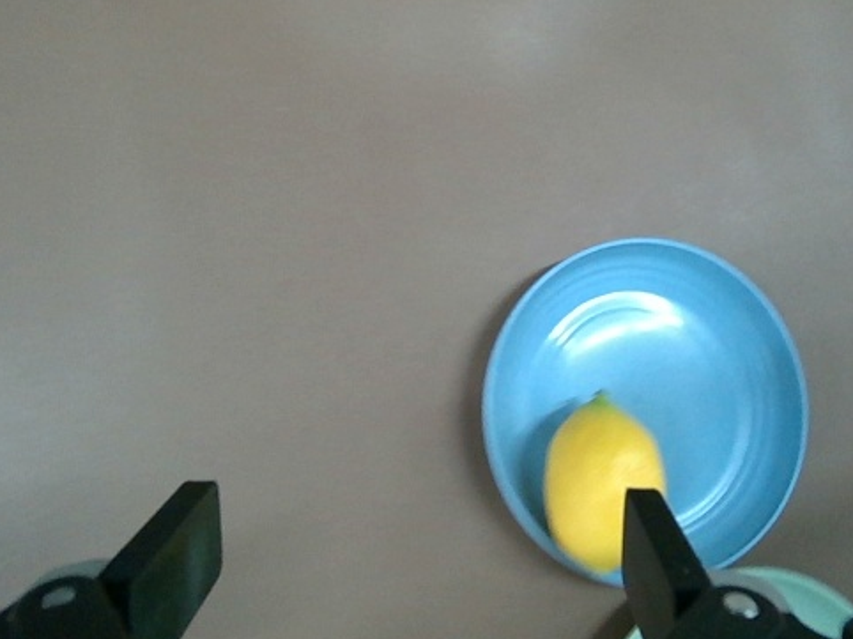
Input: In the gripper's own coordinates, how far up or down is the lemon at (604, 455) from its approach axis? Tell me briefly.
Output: Move 0.06 metres down.
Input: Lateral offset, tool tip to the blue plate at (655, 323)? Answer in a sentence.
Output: In the left-right direction, the blue plate at (655, 323) is displaced from the claw by 0.13 metres right.
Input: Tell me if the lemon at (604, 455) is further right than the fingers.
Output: Yes
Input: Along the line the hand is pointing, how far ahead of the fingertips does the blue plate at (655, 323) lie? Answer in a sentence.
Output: Moving straight along its axis, the tool tip reaches the level of the blue plate at (655, 323) after 0.26 metres.
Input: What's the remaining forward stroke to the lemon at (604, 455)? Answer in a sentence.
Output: Measured along the approach axis, the fingertips are short of the lemon at (604, 455) by 0.19 metres.
